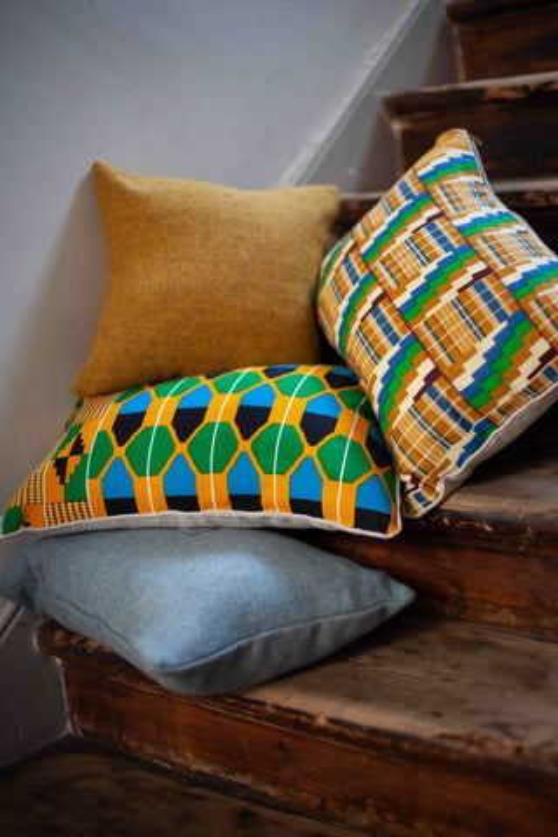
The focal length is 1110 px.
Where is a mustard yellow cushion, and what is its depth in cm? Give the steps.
Position in the image: (203, 278)
Endpoints: (95, 333), (335, 211)
Size in pixels = sqrt((335 - 95)**2 + (333 - 211)**2) = 269 px
Physical size ~ 46.0 cm
Distance from the camera = focal length * physical size / size in pixels = 1110 * 46.0 / 269 = 189.8 cm
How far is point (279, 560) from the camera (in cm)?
153.7
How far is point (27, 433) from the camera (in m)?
1.902
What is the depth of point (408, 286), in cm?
163.0
